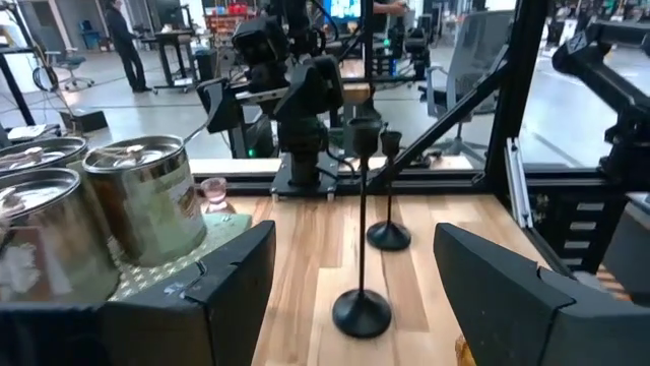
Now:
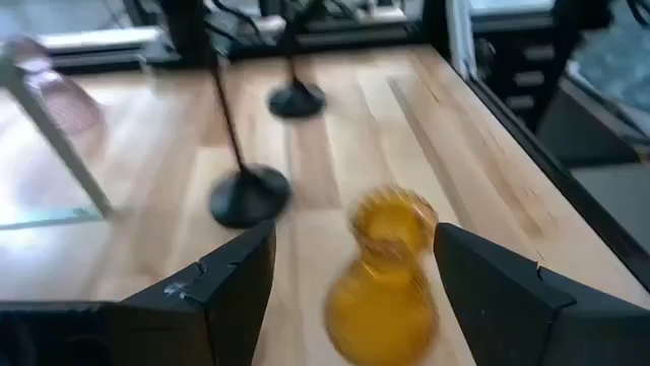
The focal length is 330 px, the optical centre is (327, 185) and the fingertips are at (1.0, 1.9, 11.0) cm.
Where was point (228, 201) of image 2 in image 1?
[346, 313]
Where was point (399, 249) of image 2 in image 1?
out of view
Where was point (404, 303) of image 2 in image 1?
out of view
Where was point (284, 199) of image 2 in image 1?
[389, 320]
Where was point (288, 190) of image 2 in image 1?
[390, 312]
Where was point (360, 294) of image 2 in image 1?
out of view
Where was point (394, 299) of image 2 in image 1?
out of view
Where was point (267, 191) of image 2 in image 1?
[374, 311]
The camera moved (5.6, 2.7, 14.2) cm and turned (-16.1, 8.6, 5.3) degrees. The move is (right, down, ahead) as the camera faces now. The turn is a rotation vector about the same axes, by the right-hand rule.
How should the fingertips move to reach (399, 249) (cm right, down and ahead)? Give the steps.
Same point in image 1: out of view, so can't triangulate
Depth ≈ 14.5 cm
Right of the camera = (x - centre x) * depth / focal length = (399 - 327) * 14.5 / 330 = 3.2 cm
Down from the camera = (y - centre y) * depth / focal length = (249 - 185) * 14.5 / 330 = 2.8 cm
From the fingertips = (right, down, depth) - fingertips = (3.2, 2.8, 14.5) - (1.0, 1.9, 11.0) = (2.2, 0.9, 3.5) cm
Would closing now pinch that exact spot? no
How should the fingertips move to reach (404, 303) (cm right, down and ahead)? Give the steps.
Same point in image 1: out of view, so can't triangulate
Depth ≈ 17.6 cm
Right of the camera = (x - centre x) * depth / focal length = (404 - 327) * 17.6 / 330 = 4.1 cm
Down from the camera = (y - centre y) * depth / focal length = (303 - 185) * 17.6 / 330 = 6.3 cm
From the fingertips = (right, down, depth) - fingertips = (4.1, 6.3, 17.6) - (1.0, 1.9, 11.0) = (3.1, 4.4, 6.6) cm
Would closing now pinch that exact spot? no
